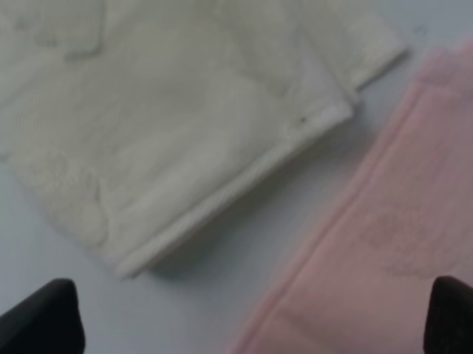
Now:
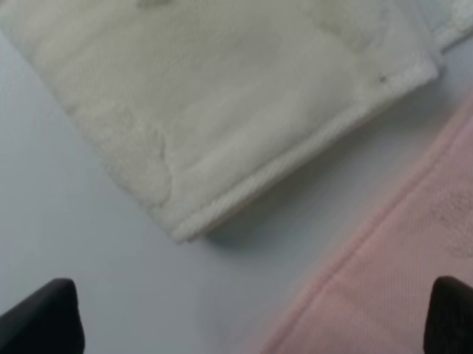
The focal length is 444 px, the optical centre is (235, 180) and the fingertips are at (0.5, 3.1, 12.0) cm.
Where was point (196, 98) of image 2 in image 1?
[128, 143]
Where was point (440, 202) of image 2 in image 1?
[368, 226]
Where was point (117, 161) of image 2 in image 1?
[53, 206]
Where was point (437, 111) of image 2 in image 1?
[357, 144]
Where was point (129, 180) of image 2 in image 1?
[66, 223]
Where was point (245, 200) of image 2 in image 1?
[183, 236]
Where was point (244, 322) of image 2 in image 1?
out of view
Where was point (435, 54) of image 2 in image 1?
[350, 94]
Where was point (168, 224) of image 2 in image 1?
[109, 262]
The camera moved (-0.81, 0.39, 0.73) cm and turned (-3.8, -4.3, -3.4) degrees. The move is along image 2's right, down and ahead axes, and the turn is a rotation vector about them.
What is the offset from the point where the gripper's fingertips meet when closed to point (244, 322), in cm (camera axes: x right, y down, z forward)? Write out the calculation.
Same point in image 1: out of view, so can't triangulate
Depth ≈ 17.3 cm
Right of the camera = (x - centre x) × depth / focal length = (244 - 235) × 17.3 / 444 = 0.4 cm
Down from the camera = (y - centre y) × depth / focal length = (322 - 180) × 17.3 / 444 = 5.5 cm
From the fingertips = (right, down, depth) - fingertips = (0.4, 5.5, 17.3) - (0.5, 3.1, 12.0) = (-0.1, 2.4, 5.3) cm
Would the fingertips close on that exact spot? no
